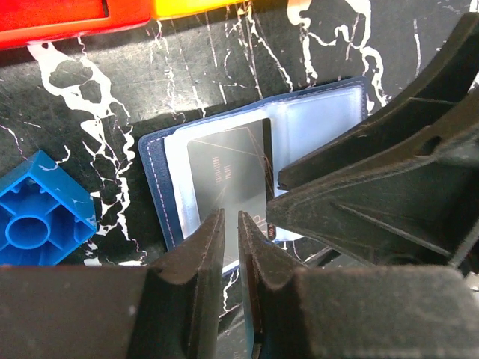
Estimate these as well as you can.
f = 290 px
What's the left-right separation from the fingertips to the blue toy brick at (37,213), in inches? left: 2.7
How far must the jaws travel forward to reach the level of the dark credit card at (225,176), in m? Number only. 0.028
